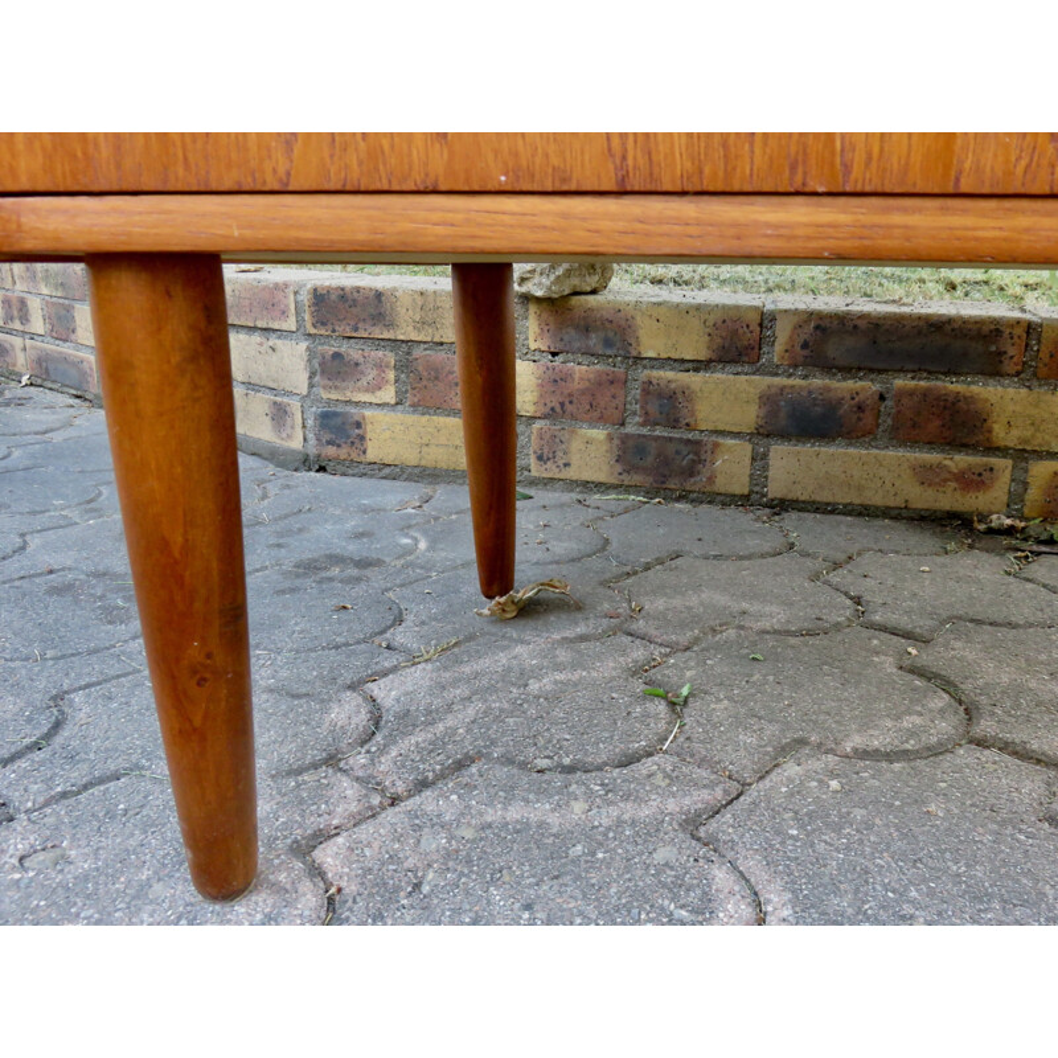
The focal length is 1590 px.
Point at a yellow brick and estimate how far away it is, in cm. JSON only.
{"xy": [890, 480], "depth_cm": 138.4}
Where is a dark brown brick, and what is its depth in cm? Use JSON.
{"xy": [899, 341], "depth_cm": 134.5}
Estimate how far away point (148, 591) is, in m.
0.786
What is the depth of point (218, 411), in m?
0.774
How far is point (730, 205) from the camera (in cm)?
70.9
